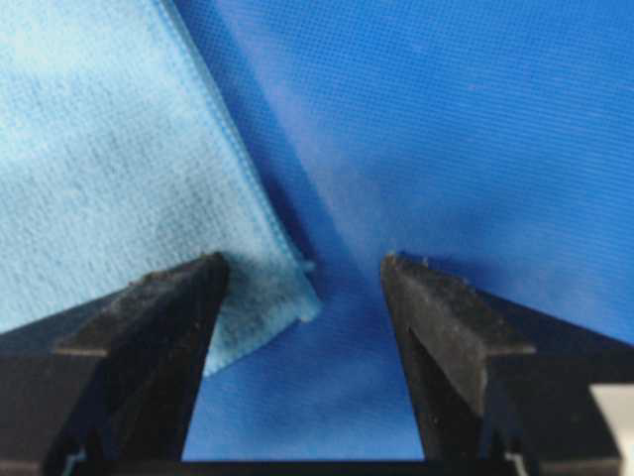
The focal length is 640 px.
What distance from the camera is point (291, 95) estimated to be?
6.57 inches

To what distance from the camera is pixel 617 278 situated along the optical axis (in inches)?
6.34

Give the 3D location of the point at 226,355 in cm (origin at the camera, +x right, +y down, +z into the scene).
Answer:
(-2.2, 2.7, 16.3)

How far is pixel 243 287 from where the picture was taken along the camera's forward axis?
16.9 cm

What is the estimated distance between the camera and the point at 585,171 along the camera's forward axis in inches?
6.40

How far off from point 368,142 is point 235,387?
72mm

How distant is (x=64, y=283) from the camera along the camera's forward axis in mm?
168

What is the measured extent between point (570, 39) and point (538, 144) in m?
0.029

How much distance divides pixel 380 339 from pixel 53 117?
0.332 feet

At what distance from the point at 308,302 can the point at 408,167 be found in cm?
4.3

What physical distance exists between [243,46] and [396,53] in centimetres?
4.0

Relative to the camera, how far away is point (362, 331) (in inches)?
6.52

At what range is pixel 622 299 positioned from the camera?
6.33 inches

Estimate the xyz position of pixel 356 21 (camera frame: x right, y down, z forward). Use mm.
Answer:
(11, -58, 166)

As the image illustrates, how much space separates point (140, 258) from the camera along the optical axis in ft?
0.568

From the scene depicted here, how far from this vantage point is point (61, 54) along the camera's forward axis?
0.164 metres

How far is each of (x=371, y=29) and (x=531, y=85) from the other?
0.142 feet

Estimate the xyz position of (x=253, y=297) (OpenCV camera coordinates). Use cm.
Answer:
(-1.5, 1.3, 16.6)
